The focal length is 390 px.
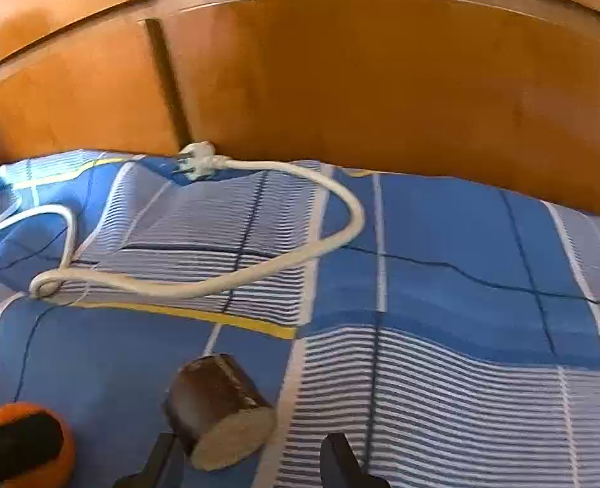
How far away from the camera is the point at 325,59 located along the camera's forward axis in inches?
10.53

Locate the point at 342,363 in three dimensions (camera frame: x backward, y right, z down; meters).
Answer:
(-0.155, 0.018, 0.049)

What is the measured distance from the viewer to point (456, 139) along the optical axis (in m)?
0.282

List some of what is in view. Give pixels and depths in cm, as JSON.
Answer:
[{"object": "brown chunk", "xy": [221, 413], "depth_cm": 11.1}, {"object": "bed", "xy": [449, 403], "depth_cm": 13.7}]

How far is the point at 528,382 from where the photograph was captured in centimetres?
14.4

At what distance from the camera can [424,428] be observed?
129 millimetres

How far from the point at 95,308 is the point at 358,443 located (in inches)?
5.80

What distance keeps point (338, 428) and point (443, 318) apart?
0.240 feet

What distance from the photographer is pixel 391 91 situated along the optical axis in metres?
0.273

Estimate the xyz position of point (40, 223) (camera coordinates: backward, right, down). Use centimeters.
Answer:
(-28.7, -22.1, -3.0)

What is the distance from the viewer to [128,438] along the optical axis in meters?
0.131

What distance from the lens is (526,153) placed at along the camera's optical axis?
27.2 centimetres

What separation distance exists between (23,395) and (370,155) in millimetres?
286

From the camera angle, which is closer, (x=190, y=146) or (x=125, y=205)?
(x=125, y=205)

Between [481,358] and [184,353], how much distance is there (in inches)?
5.24

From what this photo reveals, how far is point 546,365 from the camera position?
5.94 inches

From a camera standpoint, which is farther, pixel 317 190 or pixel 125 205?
pixel 125 205

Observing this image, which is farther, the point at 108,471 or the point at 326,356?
the point at 326,356
